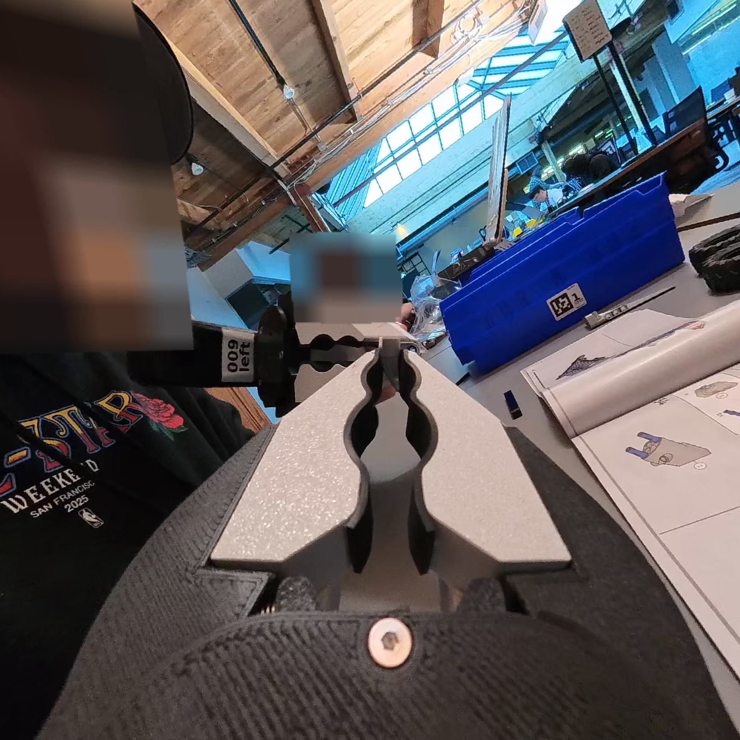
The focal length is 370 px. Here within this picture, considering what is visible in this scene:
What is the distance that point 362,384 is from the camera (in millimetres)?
111

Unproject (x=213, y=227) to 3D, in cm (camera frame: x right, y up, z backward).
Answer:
(-208.5, 187.4, -517.8)

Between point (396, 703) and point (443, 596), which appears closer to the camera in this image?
point (396, 703)

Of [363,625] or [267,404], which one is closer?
[363,625]

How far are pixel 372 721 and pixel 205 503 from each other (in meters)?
0.05

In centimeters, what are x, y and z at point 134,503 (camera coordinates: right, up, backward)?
(-17.2, -10.0, -27.4)

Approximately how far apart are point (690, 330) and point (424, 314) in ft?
2.62

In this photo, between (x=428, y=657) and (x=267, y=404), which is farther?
(x=267, y=404)

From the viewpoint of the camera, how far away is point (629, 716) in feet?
0.13

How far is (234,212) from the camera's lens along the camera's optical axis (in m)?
5.17

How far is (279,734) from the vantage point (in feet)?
0.13

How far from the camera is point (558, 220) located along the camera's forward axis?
2.824 ft

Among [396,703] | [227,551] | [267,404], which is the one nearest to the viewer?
[396,703]

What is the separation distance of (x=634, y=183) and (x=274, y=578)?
4.18 metres

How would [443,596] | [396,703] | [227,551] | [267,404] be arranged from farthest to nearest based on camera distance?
1. [267,404]
2. [443,596]
3. [227,551]
4. [396,703]

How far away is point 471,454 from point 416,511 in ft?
0.07

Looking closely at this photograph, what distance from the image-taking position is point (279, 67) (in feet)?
12.38

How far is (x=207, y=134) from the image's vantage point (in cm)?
391.8

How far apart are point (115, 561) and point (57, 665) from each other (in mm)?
57

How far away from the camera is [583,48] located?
2.68m

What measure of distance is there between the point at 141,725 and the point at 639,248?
1.757 feet

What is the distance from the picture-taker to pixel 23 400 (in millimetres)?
266

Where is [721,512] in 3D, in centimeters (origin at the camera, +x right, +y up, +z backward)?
(14.1, -5.8, -13.5)
